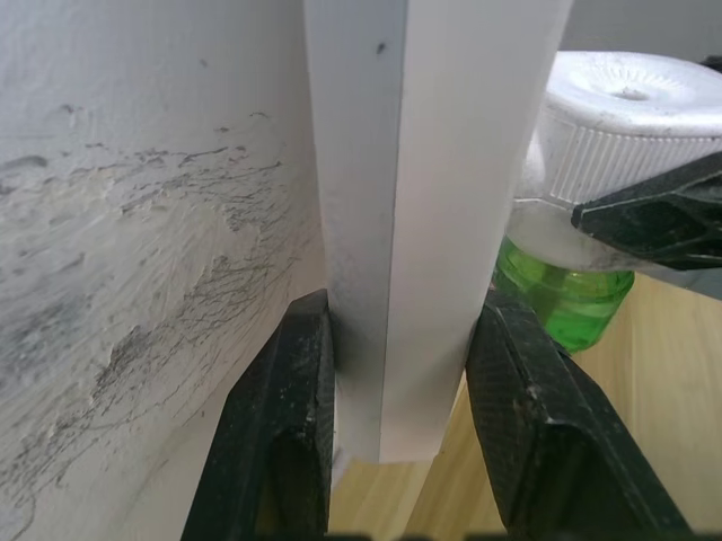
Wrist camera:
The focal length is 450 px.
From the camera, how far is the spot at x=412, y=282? Somewhere near 0.070 metres.
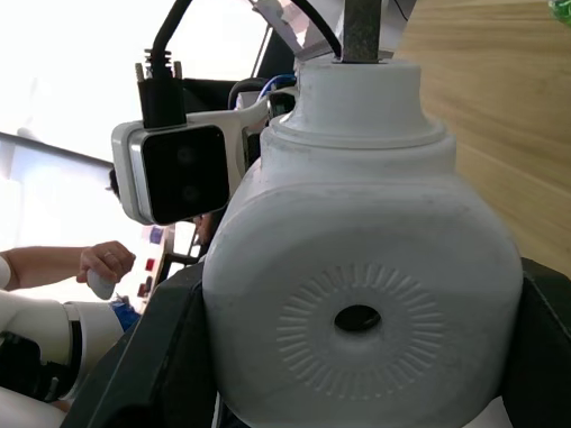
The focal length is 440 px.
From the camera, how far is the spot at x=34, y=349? Somewhere near 0.310 metres.
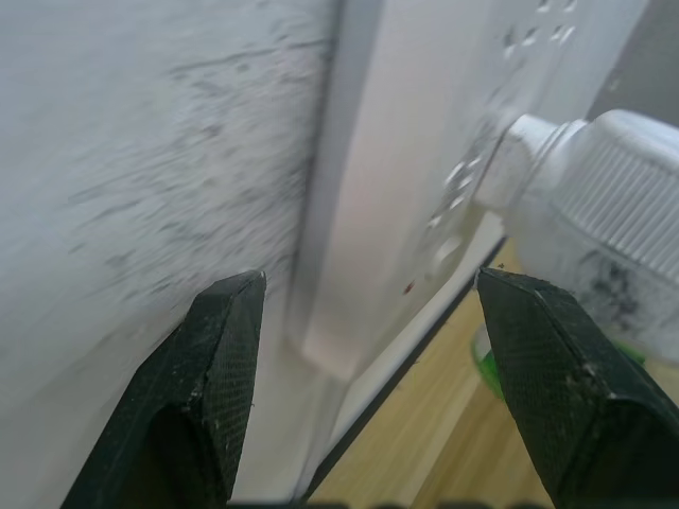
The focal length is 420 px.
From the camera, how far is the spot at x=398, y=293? Somewhere near 0.115 metres.
